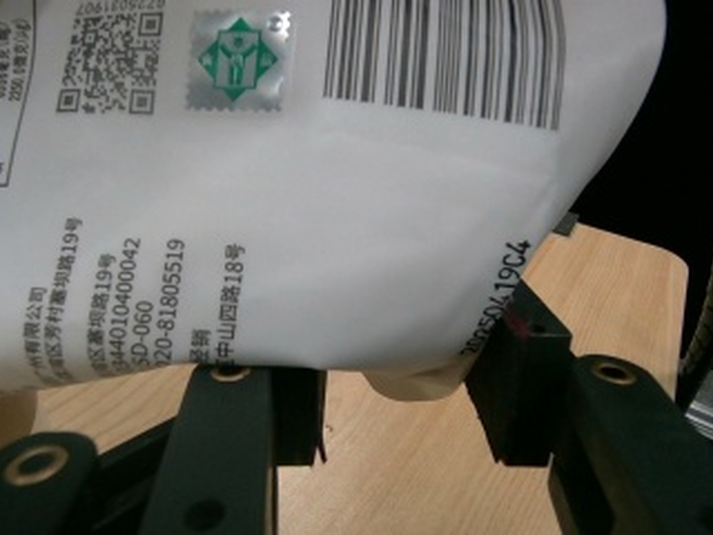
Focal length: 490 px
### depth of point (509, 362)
7.4 cm

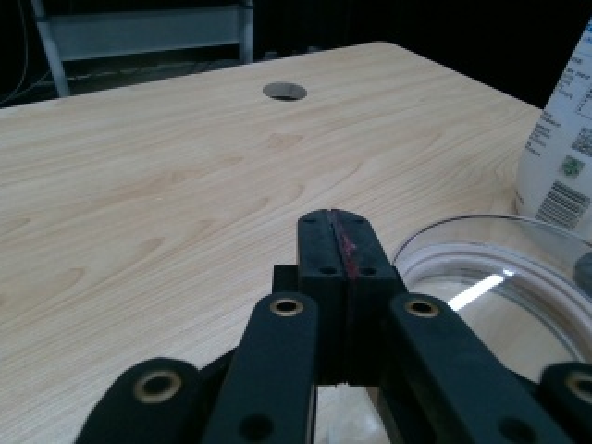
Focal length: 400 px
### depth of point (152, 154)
33.4 cm

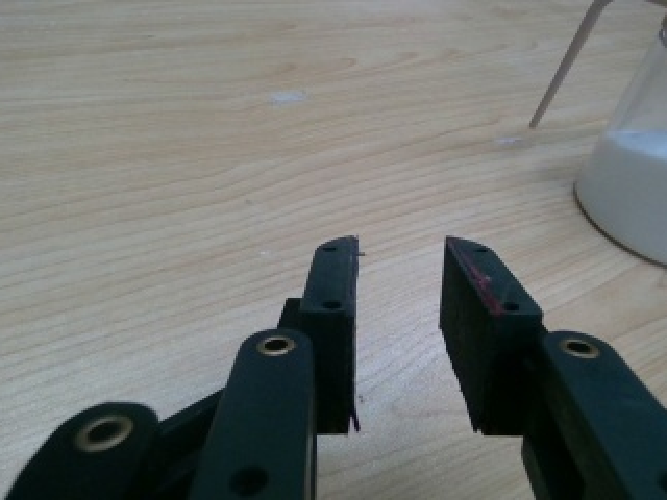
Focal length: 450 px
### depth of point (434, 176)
21.6 cm

